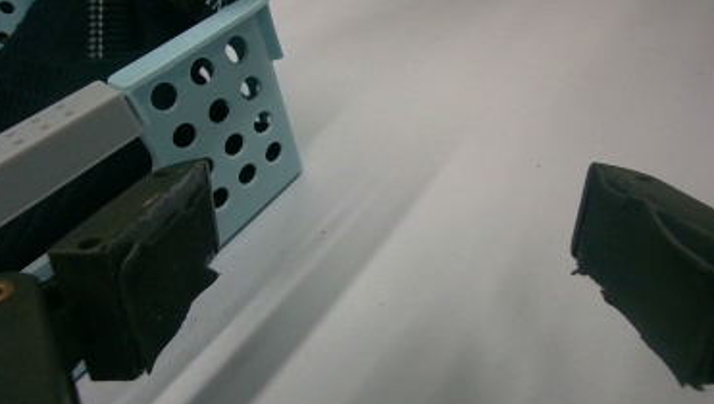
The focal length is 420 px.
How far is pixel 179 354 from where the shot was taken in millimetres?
144

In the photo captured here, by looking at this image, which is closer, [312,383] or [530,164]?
[312,383]

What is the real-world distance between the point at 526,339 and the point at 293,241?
0.09m

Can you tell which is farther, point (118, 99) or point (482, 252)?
point (482, 252)

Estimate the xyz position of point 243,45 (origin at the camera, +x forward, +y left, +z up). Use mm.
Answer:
(146, 40, 55)

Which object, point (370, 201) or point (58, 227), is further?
point (370, 201)

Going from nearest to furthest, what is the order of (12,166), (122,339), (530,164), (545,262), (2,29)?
(122,339) → (12,166) → (545,262) → (530,164) → (2,29)

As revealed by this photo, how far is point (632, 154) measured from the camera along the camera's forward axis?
172 mm

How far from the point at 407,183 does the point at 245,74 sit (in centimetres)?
8.0

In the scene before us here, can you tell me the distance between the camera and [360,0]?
1.135 feet

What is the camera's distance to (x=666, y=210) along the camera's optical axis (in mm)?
67

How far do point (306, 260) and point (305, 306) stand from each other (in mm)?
20

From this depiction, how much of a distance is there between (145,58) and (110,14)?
0.196 feet

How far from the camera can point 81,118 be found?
0.10m

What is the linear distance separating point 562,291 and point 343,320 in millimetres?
73

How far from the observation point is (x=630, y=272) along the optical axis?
0.246 ft

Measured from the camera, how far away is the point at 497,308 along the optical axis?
0.14 meters

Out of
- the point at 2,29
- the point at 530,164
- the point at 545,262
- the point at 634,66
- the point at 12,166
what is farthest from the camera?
the point at 2,29

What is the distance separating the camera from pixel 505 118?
20.3cm

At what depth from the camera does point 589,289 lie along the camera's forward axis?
134 mm

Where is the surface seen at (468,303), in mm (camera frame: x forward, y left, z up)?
(138, -37, -34)

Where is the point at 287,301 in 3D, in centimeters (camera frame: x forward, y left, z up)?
(15.1, 2.5, -3.6)

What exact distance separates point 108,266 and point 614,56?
0.842 ft
